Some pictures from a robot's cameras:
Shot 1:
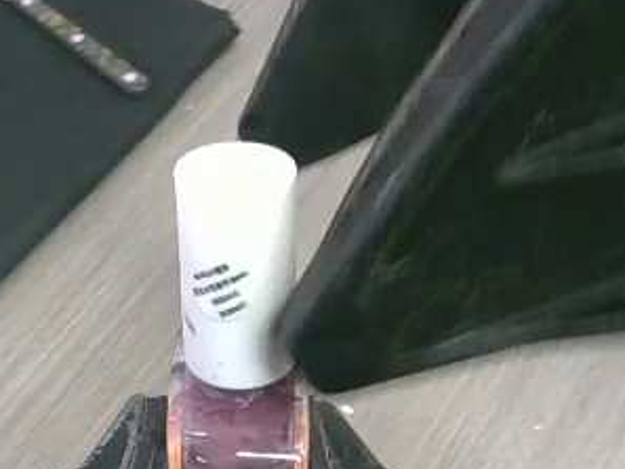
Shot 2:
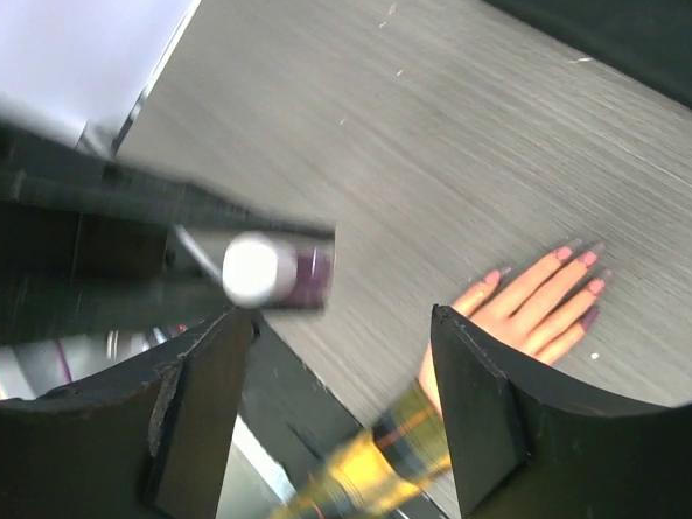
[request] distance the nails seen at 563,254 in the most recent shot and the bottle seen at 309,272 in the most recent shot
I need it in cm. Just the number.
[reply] 26.2
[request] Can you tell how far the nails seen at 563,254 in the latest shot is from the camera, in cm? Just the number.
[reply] 35.1
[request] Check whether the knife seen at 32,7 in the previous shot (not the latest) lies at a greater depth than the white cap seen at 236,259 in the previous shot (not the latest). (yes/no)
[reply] yes
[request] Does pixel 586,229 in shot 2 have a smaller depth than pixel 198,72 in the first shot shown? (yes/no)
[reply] yes
